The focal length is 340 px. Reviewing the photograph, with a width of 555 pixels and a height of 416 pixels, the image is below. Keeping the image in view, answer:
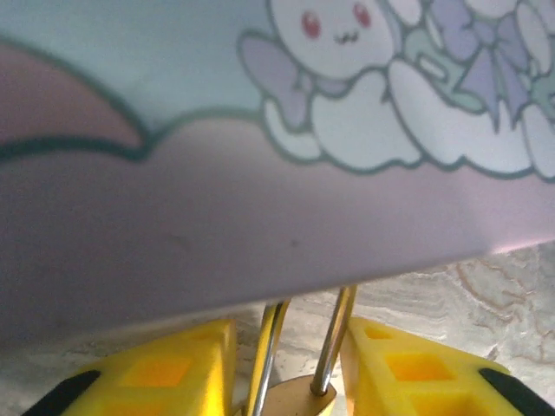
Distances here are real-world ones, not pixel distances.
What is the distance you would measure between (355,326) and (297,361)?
3.8 centimetres

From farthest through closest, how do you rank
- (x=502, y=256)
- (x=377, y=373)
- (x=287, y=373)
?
(x=502, y=256) → (x=287, y=373) → (x=377, y=373)

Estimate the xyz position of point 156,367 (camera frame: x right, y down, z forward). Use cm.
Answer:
(-2.6, 3.3, 7.0)

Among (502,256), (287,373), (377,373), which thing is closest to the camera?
(377,373)

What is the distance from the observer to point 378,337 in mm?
77

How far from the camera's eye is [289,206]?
27mm

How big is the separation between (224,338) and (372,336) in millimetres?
34

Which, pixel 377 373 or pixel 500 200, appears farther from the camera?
pixel 377 373

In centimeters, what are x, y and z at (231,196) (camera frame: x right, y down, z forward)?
(-0.4, -0.1, 2.5)

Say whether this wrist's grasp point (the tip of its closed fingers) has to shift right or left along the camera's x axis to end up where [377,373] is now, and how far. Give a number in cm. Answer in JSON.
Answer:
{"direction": "right", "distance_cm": 1.6}

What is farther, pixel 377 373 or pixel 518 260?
pixel 518 260

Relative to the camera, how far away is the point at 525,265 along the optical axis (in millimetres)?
182

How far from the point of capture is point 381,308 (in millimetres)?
129

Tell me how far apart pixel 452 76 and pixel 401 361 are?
0.057m

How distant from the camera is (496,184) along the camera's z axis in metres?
0.041

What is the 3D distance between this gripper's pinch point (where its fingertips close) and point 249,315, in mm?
15

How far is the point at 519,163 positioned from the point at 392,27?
0.084 feet

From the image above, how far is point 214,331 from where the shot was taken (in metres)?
0.081

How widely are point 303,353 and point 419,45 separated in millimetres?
100

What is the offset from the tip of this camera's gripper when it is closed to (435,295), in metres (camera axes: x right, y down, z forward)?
(0.065, 0.002, 0.052)

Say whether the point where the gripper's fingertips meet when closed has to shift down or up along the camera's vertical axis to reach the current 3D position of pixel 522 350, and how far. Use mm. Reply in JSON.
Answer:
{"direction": "down", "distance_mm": 39}

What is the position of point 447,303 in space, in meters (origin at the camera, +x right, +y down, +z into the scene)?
(0.073, 0.042, 0.149)

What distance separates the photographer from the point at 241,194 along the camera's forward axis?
25 millimetres

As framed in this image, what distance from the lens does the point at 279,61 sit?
2.7 cm

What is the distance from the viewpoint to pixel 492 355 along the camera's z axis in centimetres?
16.2

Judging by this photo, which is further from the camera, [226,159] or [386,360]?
[386,360]

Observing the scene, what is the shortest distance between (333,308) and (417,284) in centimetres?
4.4
